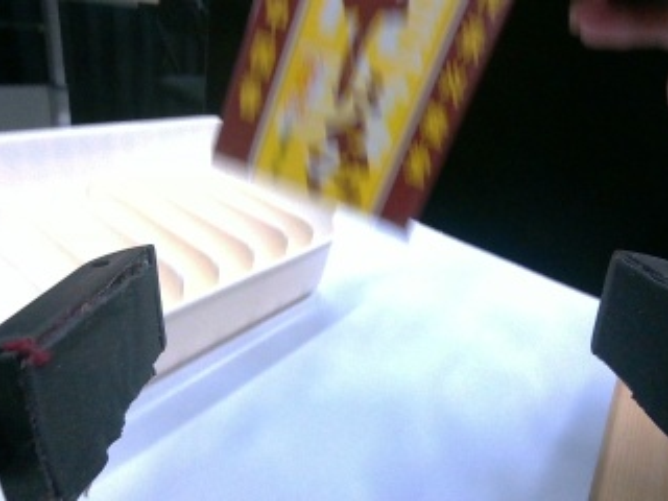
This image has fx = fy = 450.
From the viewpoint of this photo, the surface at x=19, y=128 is 1.588 metres away.
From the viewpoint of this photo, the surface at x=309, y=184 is 0.125 metres away.
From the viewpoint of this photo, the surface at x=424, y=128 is 0.118 metres away.
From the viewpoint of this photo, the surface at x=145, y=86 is 2.271 metres away.
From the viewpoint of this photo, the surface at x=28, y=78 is 1.607 metres away.
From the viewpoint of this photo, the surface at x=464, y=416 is 0.258 metres away.
